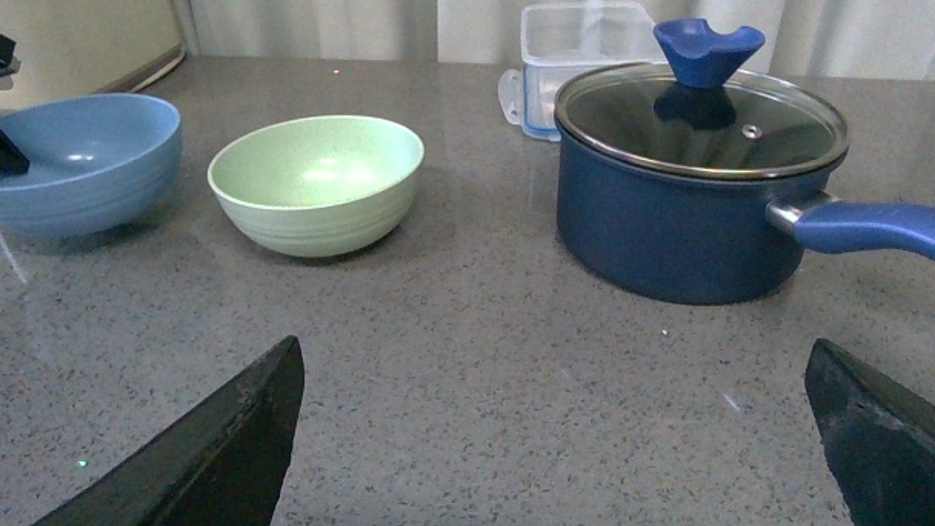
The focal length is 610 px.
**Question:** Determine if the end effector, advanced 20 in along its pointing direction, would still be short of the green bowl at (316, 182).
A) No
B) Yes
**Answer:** A

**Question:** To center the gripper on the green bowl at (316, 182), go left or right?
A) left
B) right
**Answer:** A

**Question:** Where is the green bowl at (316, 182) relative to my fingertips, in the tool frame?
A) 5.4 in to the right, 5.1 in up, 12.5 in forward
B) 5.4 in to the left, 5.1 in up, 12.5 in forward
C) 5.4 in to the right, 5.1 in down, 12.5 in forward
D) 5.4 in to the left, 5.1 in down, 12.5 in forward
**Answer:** D

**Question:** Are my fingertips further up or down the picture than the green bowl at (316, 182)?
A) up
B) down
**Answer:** B

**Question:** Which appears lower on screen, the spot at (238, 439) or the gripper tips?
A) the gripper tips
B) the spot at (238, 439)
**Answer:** B

